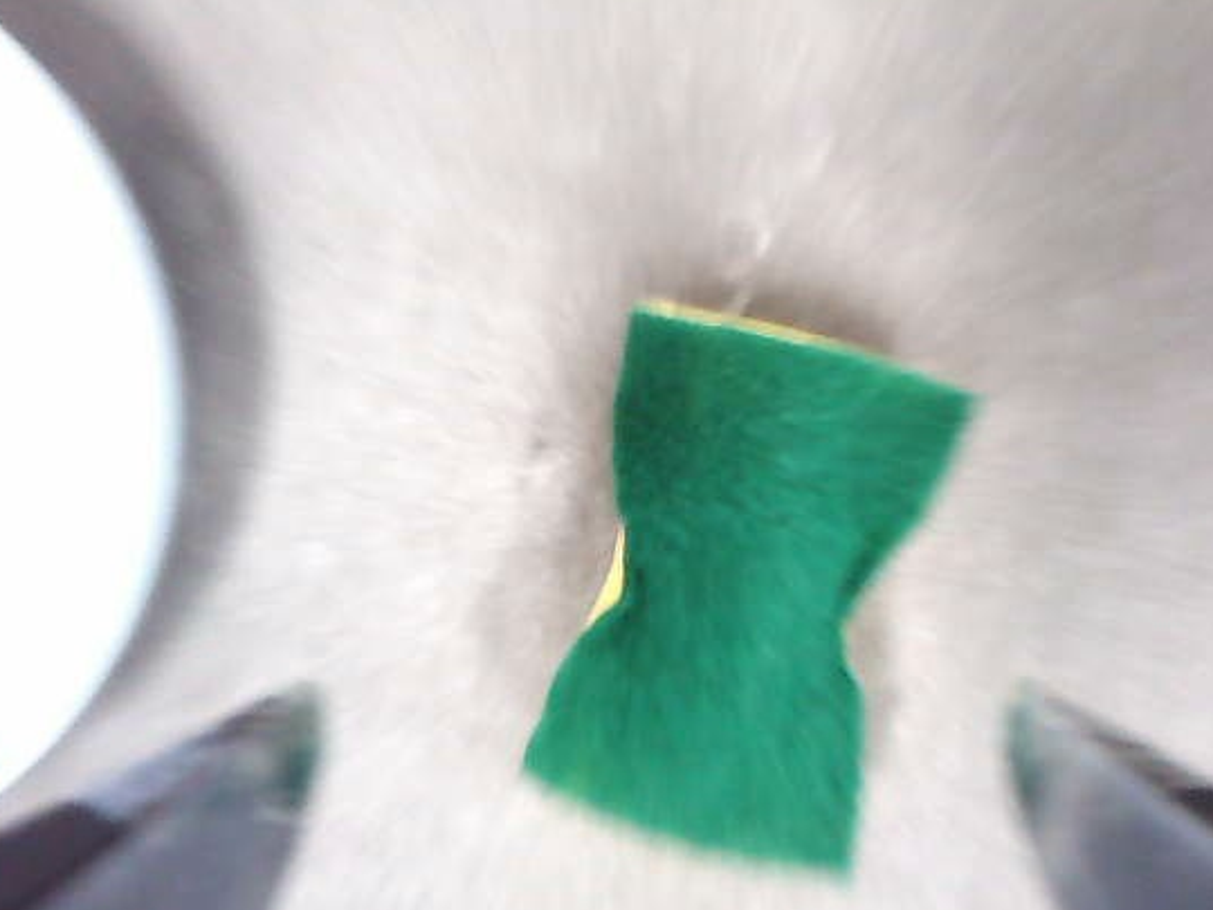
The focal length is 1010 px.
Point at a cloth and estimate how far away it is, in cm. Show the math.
Location: (751, 578)
Edges: (674, 838), (808, 339)
Apparent span = sqrt((808 - 674)^2 + (838 - 339)^2) = 517 px
Physical span: about 9.6 cm
Depth = focal length * physical span / apparent span = 1010 * 9.6 / 517 = 18.8 cm
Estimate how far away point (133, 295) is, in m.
0.20
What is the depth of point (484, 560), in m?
0.22
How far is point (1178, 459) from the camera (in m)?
0.22
